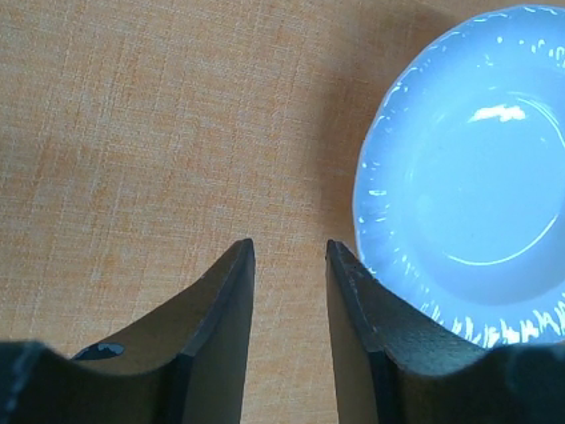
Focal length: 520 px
### What's the z-distance of the spot at (257, 239) from the camera?
~0.295 meters.

### Out of the spot at (101, 91) and the spot at (487, 324), which one is the farther away?
The spot at (487, 324).

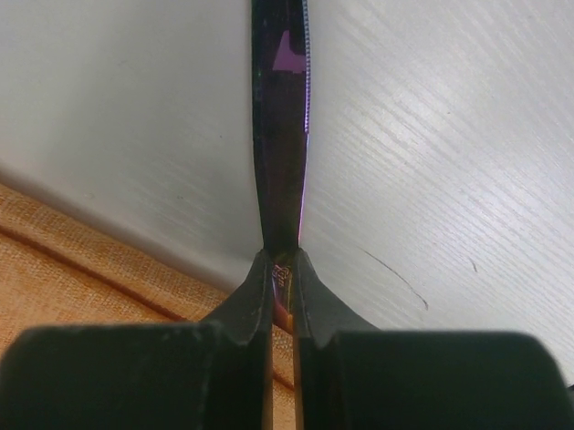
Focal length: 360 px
### What's the z-distance of the spot at (215, 342) from the camera?
~0.035 meters.

### Out of the spot at (401, 275) and the spot at (514, 113), which one is the farther away?
The spot at (401, 275).

